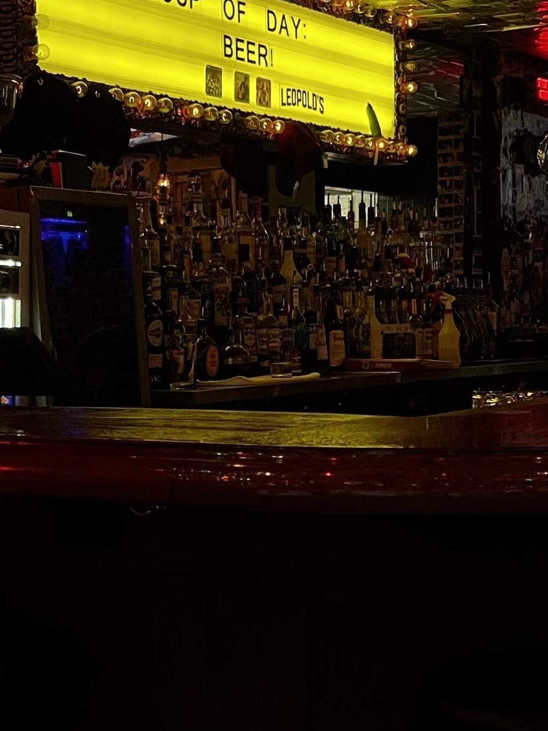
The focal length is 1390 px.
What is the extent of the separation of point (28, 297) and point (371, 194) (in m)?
9.51

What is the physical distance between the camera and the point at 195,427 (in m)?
2.14

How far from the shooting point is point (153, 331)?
5.13 metres

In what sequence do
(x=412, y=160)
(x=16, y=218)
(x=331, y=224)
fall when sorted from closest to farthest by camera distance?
(x=16, y=218)
(x=331, y=224)
(x=412, y=160)

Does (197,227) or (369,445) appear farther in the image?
(197,227)

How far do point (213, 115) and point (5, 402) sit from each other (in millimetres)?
2462

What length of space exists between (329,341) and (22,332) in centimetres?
363

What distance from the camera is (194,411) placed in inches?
101

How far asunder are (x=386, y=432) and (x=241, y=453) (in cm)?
34

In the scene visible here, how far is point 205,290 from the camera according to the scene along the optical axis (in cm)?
574

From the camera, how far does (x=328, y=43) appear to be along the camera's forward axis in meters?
7.02

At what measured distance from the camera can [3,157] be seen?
4390 mm

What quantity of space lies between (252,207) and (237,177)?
305 millimetres

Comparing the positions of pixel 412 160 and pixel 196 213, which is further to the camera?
pixel 412 160

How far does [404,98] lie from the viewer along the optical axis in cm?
763

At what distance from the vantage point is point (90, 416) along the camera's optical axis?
96.6 inches

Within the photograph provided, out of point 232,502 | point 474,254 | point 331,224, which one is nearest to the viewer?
point 232,502

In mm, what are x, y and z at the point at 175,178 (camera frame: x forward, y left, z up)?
(5871, 420, 796)

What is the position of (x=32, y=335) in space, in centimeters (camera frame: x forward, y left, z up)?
(287, 50, 6)

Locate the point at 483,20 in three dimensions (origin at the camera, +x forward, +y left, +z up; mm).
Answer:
(8276, -1271, 2085)

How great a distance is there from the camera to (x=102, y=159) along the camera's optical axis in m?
4.86

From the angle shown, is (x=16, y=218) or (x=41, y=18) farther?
(x=41, y=18)

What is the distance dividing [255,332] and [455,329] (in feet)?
5.01
